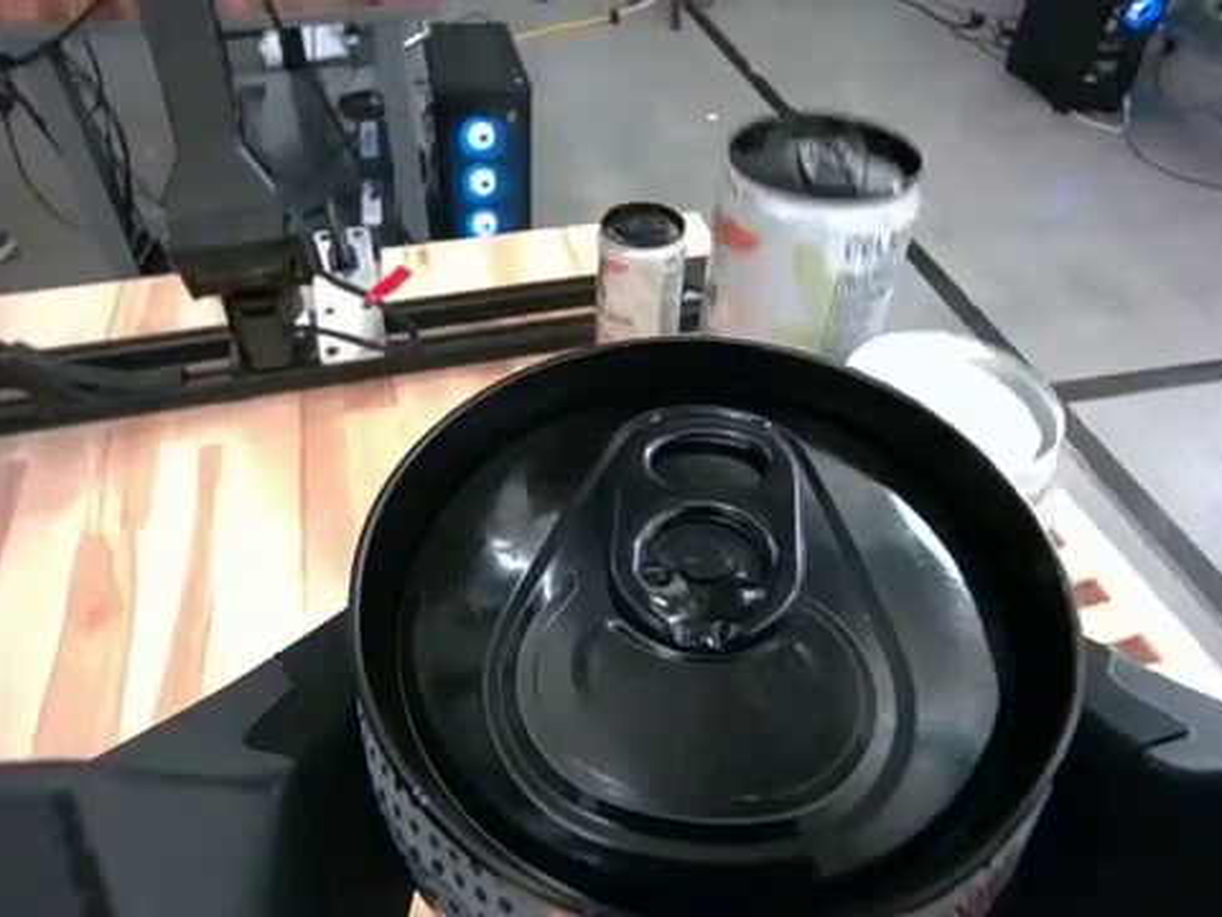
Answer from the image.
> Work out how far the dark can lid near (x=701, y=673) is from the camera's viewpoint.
~7.1 cm
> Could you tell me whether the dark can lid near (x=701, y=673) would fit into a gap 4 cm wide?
No
